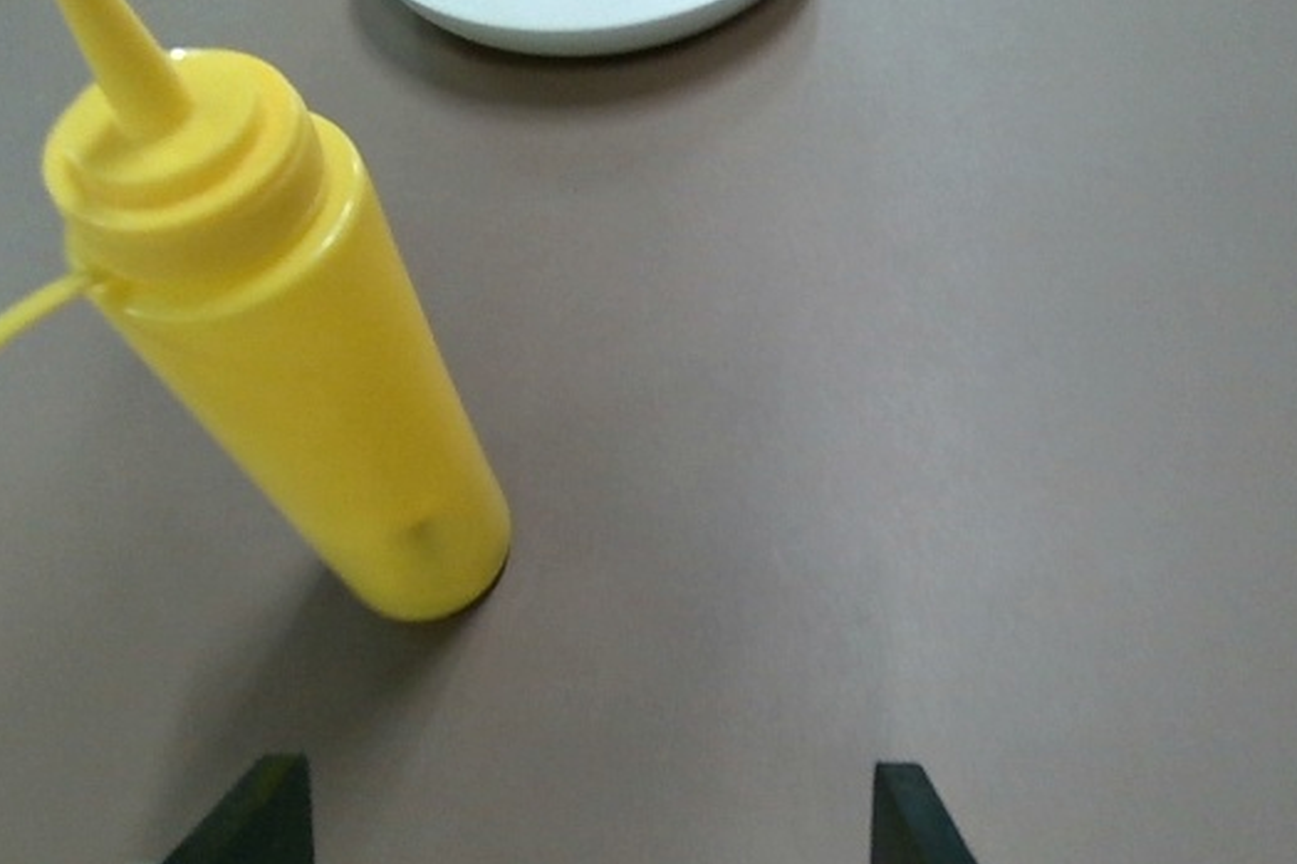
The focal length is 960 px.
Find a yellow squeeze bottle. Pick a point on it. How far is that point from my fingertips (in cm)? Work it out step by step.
Where the fingertips would meet: pixel (601, 783), depth ≈ 16.4 cm
Yellow squeeze bottle: pixel (226, 231), depth ≈ 13.3 cm
Ahead = object depth − fingertip depth = 13.3 − 16.4 = -3.1 cm
Right of the fingertips ≈ -5.0 cm
Down from the fingertips ≈ -8.8 cm
Straight-line distance = √(ahead² + right² + down²) = √((-3.1)² + (-5.0)² + (-8.8)²) = 10.6 cm
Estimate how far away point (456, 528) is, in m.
0.227
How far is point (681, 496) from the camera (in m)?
0.272
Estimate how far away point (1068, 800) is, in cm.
22.5
